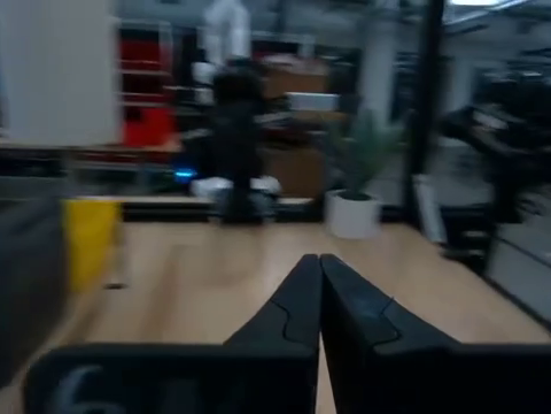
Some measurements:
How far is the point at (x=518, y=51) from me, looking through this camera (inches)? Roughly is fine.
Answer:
Approximately 144in
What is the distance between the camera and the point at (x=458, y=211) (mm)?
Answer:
Approximately 787mm
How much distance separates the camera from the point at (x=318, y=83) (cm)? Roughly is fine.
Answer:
Approximately 218cm
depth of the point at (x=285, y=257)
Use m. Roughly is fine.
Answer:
Approximately 0.62m
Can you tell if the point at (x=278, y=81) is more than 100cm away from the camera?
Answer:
Yep
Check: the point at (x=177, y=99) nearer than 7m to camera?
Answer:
Yep
